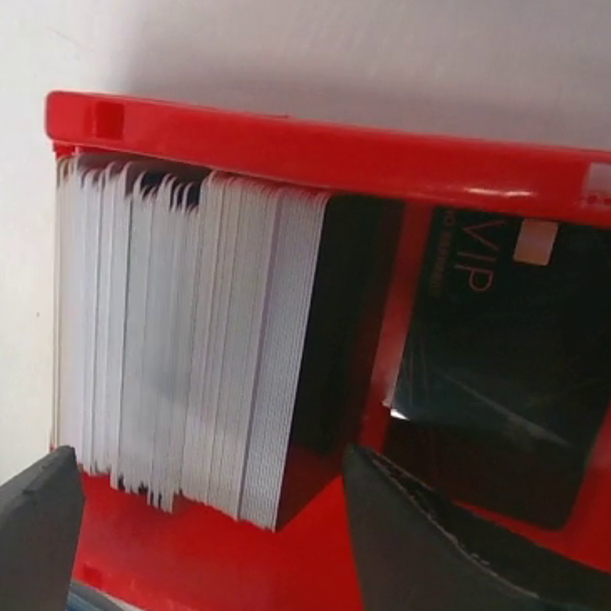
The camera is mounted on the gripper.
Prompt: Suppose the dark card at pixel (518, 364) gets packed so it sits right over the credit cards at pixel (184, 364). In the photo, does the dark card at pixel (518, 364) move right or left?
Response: left

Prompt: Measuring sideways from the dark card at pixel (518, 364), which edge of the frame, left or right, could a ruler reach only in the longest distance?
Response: left

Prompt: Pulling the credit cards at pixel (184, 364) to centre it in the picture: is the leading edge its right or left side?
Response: right

